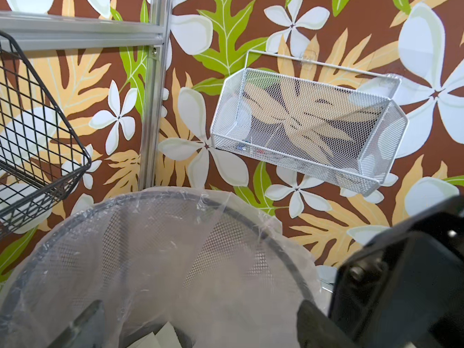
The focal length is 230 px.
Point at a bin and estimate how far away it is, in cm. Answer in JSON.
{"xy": [158, 235], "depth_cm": 28.3}
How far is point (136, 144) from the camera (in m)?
0.602
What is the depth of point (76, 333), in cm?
7.5
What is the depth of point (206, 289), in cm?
29.6
